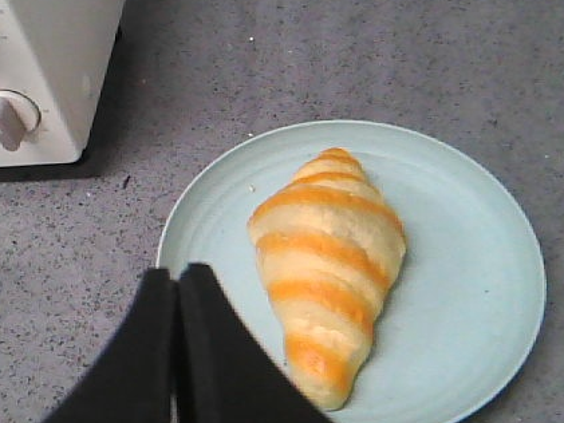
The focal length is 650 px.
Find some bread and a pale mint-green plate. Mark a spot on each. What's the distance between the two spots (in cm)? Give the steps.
Bread: at (328, 238), depth ~ 33.7 cm
Pale mint-green plate: at (456, 332), depth ~ 33.5 cm
Gap in the image plane ~ 7.9 cm
Depth gap = 33.7 - 33.5 = 0.2 cm
Straight-line distance = sqrt(gap in the image plane**2 + depth gap**2) = sqrt(7.9**2 + 0.2**2) = 7.9 cm
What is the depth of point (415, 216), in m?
0.385
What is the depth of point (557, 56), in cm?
45.9
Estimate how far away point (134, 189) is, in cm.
45.0
